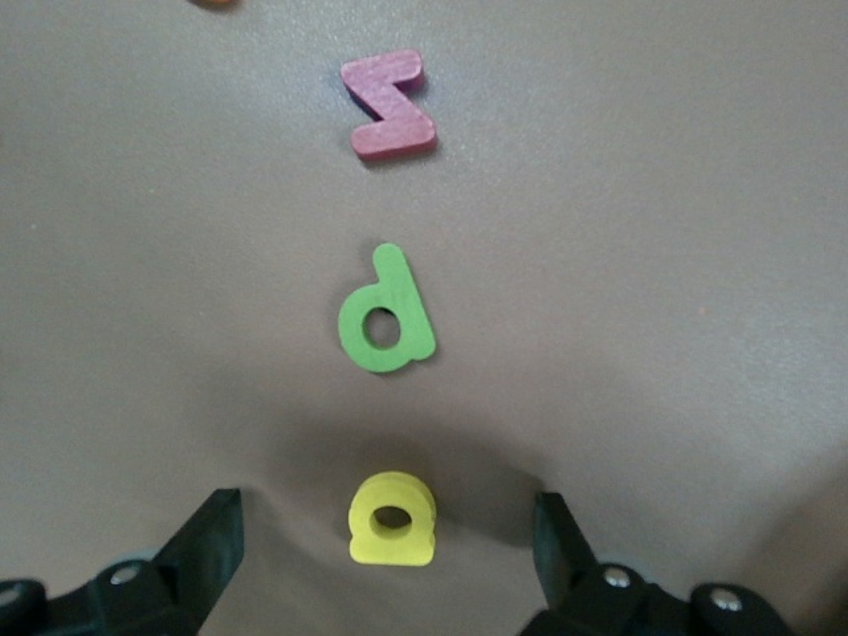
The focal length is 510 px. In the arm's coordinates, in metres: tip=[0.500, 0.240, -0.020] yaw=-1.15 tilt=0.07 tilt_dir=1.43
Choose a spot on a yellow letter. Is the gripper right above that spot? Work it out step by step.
Yellow letter: at (392, 518)
Where the gripper would land: (393, 506)
Gap right in the image ≈ 0.001 m
Gap up in the image ≈ 0.002 m
Image right, in the arm's axes = (cos(yaw), sin(yaw)) = (cos(-1.15), sin(-1.15)) = (0.408, -0.913)
Image up, in the arm's axes = (-sin(yaw), cos(yaw)) = (0.913, 0.408)
Move = gap right × image right + gap up × image up = 0.001 × (0.408, -0.913) + 0.002 × (0.913, 0.408) = (0.002, 0.000) m
Goal = tip + move = (0.500, 0.240) + (0.002, 0.000) = (0.502, 0.240) m
Distance to move = √(0.002² + 0.000²) = 0.002 m
Lined up (within 0.02 m)? 0.002 < 0.02, so yes
